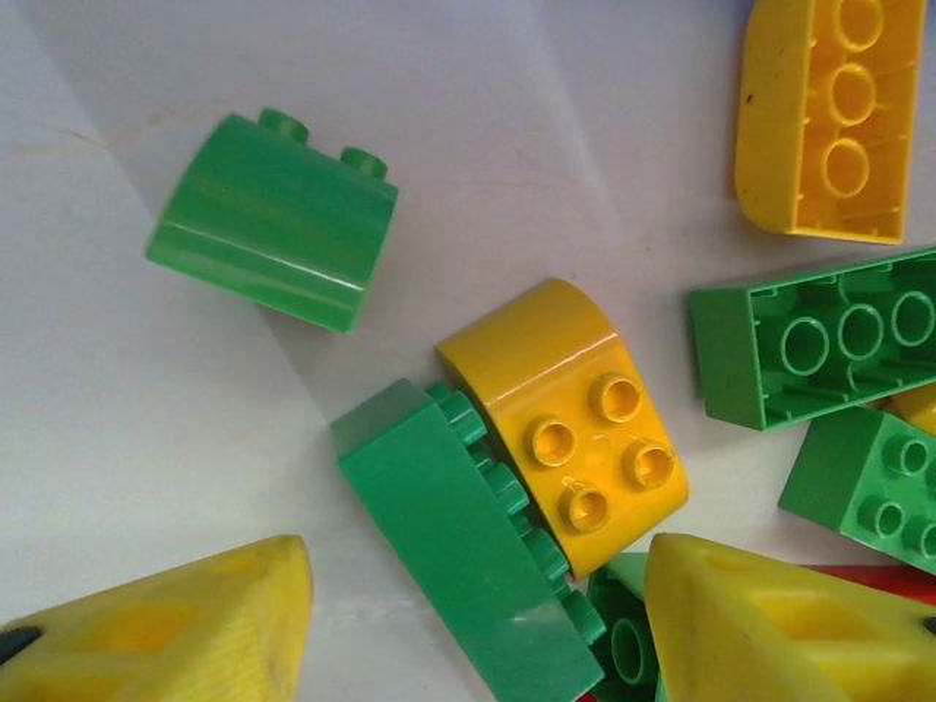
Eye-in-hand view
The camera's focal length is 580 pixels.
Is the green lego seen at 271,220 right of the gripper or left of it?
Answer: left
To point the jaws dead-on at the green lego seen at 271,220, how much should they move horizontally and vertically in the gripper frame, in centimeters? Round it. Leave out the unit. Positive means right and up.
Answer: -3, 5
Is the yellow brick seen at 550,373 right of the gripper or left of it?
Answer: right
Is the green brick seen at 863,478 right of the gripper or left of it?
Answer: right
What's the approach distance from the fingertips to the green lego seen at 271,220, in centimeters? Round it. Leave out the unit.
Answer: 2
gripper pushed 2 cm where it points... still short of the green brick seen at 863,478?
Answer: yes
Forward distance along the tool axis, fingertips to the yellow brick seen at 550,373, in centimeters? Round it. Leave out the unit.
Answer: 3
